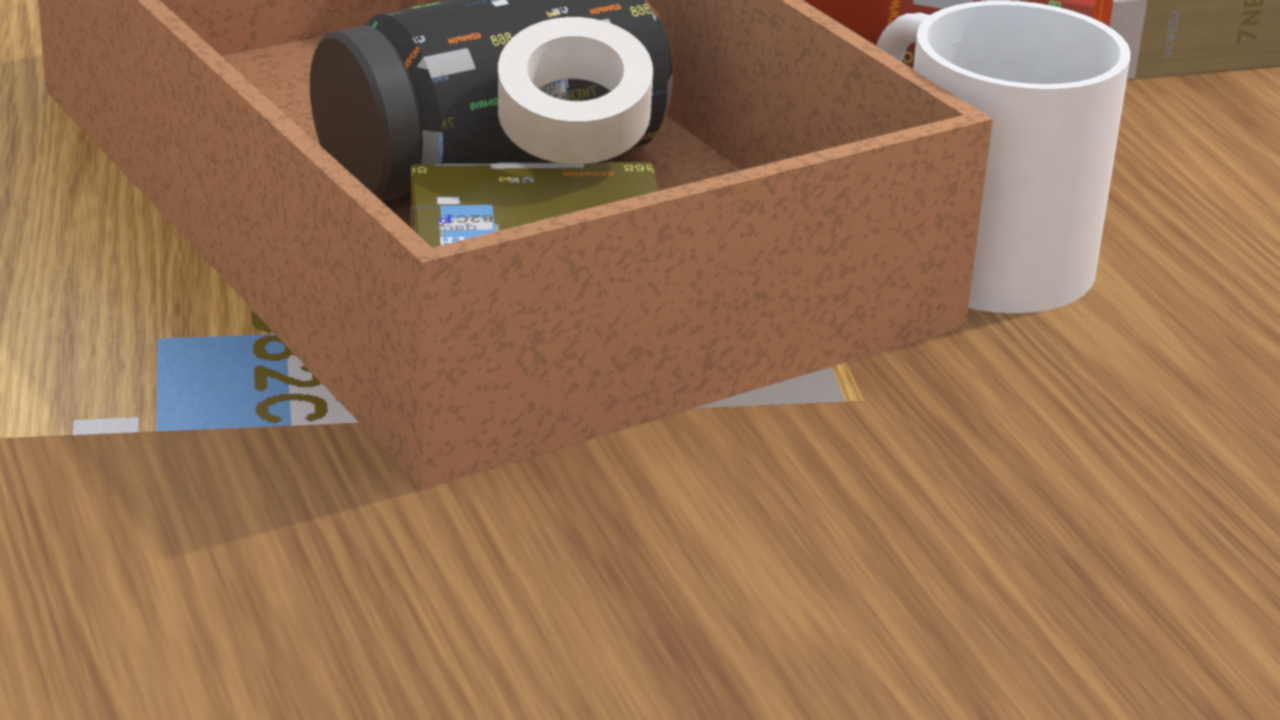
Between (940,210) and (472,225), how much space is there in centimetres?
14.8

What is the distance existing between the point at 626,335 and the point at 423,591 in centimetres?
10.6

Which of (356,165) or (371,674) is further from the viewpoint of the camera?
(356,165)

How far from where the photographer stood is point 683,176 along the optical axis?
902 millimetres

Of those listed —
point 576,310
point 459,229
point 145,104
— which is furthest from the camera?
point 145,104

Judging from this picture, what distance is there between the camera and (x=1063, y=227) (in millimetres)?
823

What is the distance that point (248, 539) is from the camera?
707 mm

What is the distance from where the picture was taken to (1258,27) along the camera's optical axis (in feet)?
3.290

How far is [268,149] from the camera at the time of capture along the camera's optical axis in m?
0.769

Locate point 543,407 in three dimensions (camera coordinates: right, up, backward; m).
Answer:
(-0.028, -0.014, -0.742)

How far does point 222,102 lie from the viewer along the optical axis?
2.599ft

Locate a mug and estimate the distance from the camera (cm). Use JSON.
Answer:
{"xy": [1030, 138], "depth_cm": 80.2}

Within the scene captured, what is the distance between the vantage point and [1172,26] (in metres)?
0.991

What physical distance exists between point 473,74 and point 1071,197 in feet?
0.661

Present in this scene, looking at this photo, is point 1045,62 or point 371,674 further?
point 1045,62

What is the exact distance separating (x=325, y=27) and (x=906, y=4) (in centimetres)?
24.0

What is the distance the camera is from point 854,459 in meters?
0.756

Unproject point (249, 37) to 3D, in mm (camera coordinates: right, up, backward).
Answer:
(-150, 124, -974)
